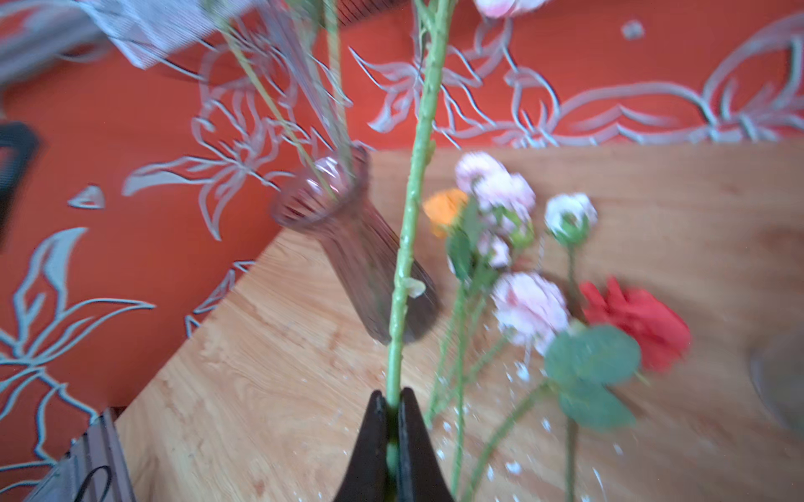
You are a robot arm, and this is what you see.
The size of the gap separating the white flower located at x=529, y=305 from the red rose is 1.5 centimeters.
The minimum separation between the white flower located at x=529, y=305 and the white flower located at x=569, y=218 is 7.4 centimeters.
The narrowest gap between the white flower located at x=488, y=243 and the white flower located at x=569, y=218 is 5.4 centimeters.
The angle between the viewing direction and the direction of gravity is 47 degrees.
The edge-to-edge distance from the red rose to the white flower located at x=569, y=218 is 8.0 centimeters.
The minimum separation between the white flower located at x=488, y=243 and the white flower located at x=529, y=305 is 3.3 centimeters.
